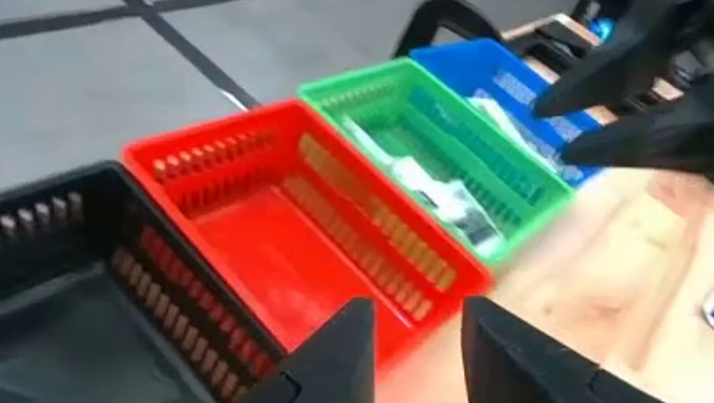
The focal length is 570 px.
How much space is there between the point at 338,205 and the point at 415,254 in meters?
0.056

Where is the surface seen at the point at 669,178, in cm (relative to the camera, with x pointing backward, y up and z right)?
(-54.7, 2.2, 30.4)

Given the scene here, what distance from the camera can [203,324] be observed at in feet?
0.785

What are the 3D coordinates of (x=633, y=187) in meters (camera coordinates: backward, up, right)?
(-0.511, 0.013, 0.252)

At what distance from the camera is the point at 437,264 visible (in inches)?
11.56

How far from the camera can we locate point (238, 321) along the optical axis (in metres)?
0.224

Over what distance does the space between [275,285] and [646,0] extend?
0.224 meters

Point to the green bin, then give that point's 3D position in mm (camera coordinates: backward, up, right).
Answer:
(445, 169), at (-410, 22, 64)

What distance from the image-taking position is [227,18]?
220.8 centimetres

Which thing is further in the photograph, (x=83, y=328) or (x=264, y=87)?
(x=264, y=87)

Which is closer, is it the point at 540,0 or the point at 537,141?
the point at 537,141

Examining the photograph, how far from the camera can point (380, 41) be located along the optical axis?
2.484 m

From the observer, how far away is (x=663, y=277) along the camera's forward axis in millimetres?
427

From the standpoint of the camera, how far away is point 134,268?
262mm

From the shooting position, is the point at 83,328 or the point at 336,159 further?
the point at 336,159

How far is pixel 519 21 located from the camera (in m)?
3.198

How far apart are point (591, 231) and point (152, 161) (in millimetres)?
329

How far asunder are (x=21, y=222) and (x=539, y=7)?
144.07 inches
